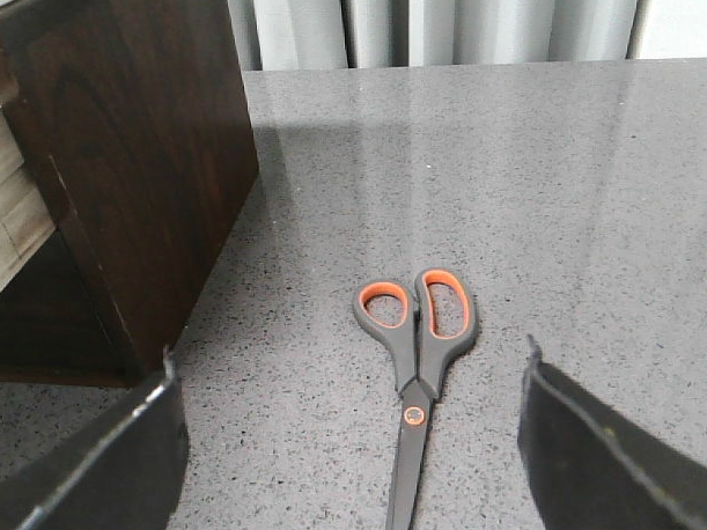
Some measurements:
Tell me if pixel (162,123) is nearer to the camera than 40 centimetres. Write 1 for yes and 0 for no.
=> 1
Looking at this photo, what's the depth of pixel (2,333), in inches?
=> The depth is 12.3 inches.
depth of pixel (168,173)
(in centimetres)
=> Estimated at 33.3 centimetres.
